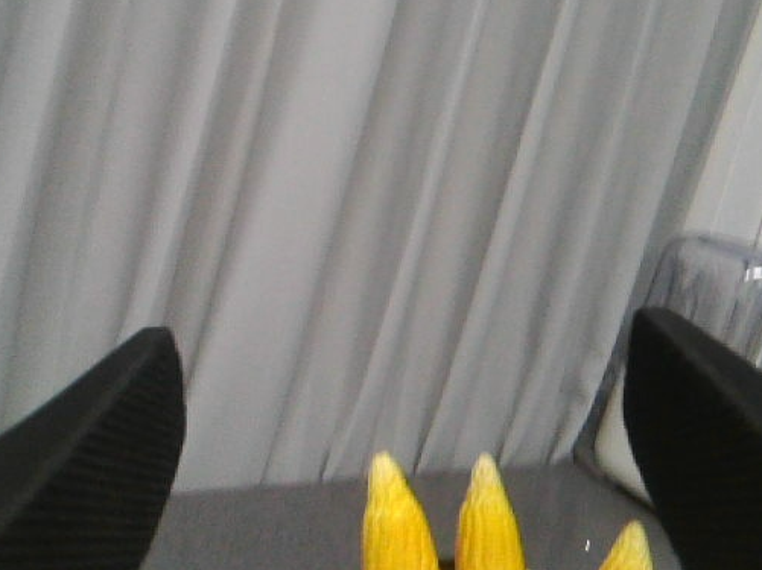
Q: Along the approach vector, what's the offset from the TCP to the cob located at column 396, row 537? Roughly is fine.
A: 24cm
Q: How far is the cob located at column 396, row 537 from the tool's pointing line, up or down, in the wrist camera image? Roughly is fine.
A: Down 29cm
